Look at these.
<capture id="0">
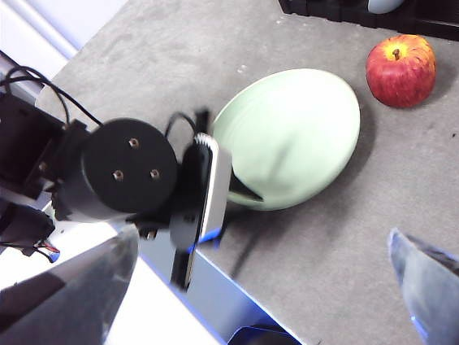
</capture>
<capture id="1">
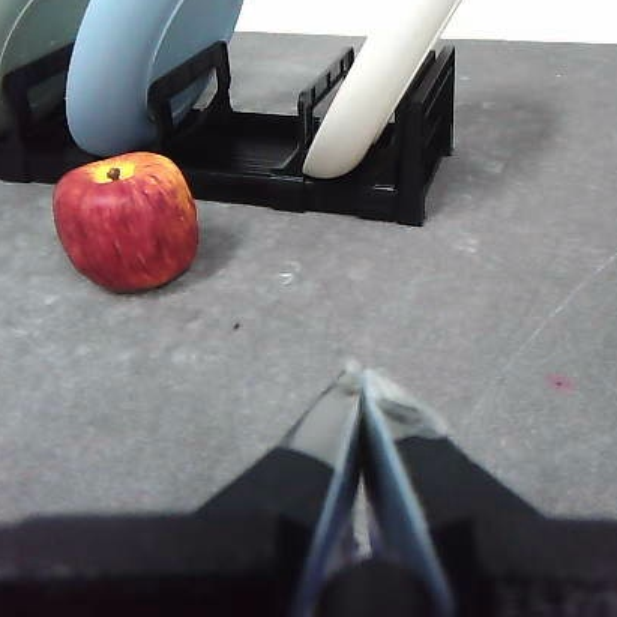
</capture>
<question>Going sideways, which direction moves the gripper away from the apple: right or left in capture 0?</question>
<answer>Left.</answer>
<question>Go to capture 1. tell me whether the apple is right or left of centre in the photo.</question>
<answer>Left.</answer>
